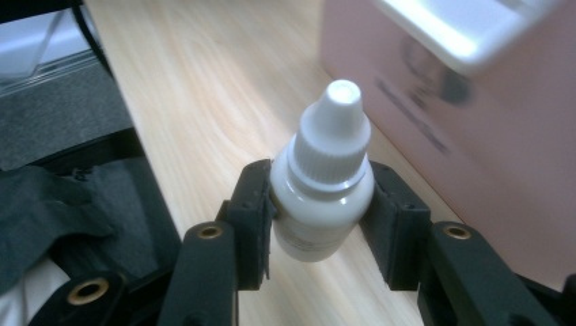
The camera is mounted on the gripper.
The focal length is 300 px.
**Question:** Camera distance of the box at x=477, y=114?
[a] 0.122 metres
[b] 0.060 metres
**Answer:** a

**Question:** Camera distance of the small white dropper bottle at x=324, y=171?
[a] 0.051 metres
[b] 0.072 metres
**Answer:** b

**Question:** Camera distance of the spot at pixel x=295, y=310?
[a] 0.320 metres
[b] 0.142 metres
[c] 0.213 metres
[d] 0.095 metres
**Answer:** b

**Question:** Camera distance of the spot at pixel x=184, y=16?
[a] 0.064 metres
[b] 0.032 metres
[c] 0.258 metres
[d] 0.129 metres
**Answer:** c

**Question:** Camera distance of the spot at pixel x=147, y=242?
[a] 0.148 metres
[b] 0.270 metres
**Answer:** b

